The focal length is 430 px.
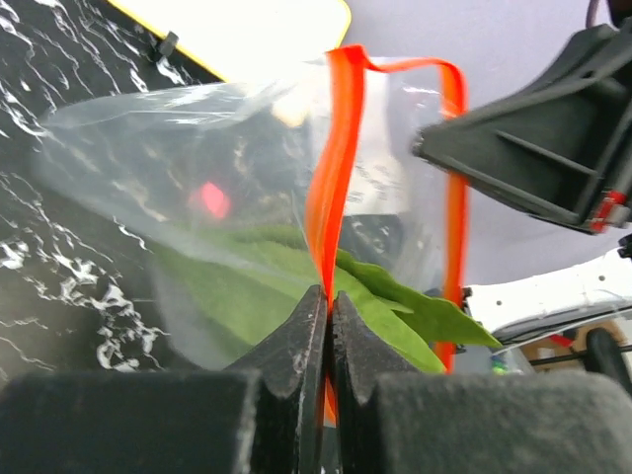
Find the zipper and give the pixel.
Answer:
[337, 148]

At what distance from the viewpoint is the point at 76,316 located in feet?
1.21

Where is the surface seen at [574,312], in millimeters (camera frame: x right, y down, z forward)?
(316, 92, 504)

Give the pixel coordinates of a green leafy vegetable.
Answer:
(397, 311)

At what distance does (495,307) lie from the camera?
1.727 feet

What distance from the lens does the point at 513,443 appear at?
1.16 inches

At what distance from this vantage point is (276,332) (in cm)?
10.0

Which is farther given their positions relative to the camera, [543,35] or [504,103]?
[543,35]

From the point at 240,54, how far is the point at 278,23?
0.08 m

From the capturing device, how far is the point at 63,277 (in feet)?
1.22

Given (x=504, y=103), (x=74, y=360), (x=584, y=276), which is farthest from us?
(x=584, y=276)

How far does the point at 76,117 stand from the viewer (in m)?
0.43

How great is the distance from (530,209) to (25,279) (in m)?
0.37

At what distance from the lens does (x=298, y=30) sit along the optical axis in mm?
615

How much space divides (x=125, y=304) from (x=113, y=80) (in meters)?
0.26

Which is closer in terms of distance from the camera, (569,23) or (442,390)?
(442,390)

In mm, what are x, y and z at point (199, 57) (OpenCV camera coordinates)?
(-147, -229, 551)

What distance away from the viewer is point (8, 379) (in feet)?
1.05

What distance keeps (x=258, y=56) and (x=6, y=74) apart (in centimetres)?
29.5
